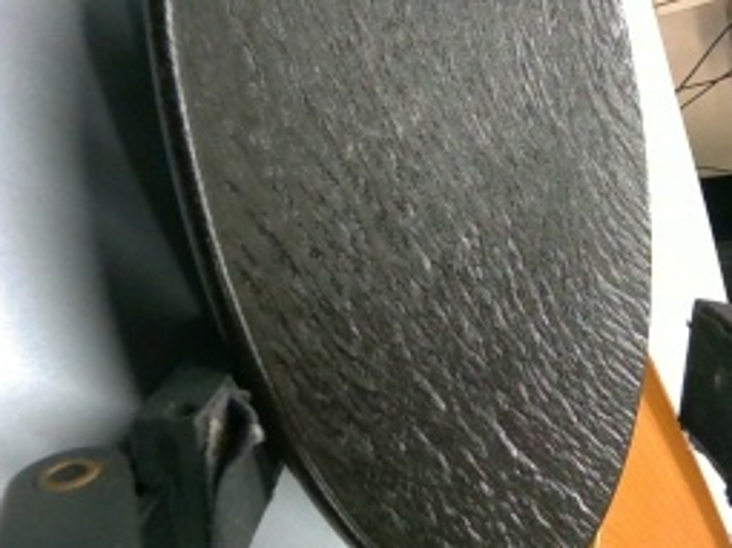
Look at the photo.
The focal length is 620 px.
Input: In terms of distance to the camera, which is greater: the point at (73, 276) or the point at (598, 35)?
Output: point at (598, 35)
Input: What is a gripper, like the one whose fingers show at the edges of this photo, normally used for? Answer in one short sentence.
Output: It is used for grasping and holding objects.
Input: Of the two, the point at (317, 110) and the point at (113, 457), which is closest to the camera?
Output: point at (113, 457)
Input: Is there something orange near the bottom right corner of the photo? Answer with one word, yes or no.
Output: Yes
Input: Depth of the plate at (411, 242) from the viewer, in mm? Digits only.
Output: 116
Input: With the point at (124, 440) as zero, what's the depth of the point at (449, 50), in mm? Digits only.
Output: 37
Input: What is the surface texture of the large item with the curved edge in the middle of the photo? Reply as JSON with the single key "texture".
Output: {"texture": "rippled"}
